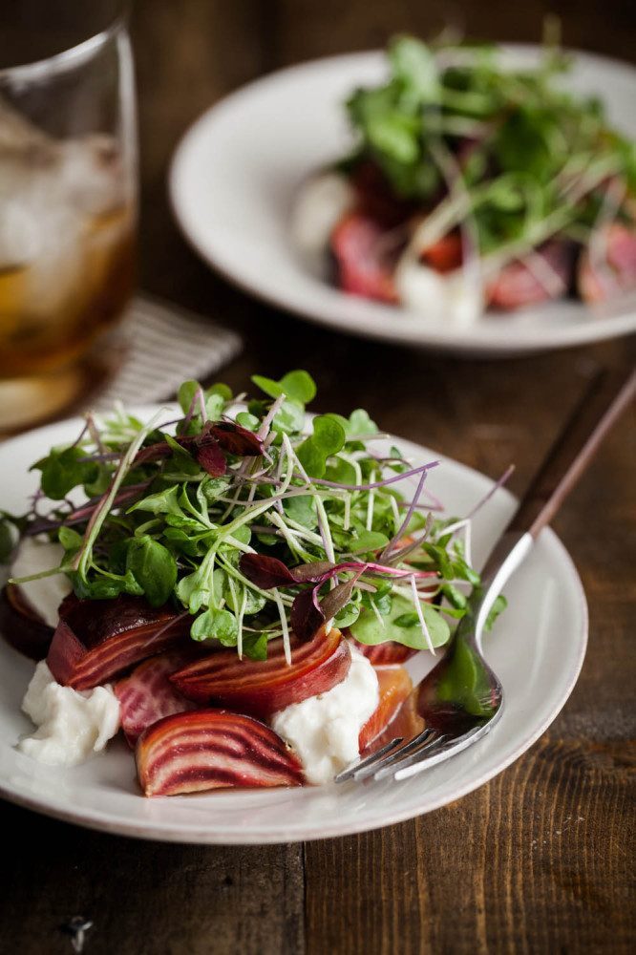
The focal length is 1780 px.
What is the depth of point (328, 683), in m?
0.54
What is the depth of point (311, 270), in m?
0.80
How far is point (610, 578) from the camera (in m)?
0.67
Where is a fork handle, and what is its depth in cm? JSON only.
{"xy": [574, 449], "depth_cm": 64.1}
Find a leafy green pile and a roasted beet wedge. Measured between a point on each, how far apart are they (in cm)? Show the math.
Leafy green pile: pixel (491, 145), depth ≈ 81.2 cm
Roasted beet wedge: pixel (267, 675), depth ≈ 53.2 cm
Offset in the image plane ≈ 23.0 cm
Depth offset = 81.2 - 53.2 = 28.0 cm
Straight-line distance = √(offset in the image plane² + depth offset²) = √(23.0² + 28.0²) = 36.2 cm
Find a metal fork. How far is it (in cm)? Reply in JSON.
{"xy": [464, 663], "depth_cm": 56.1}
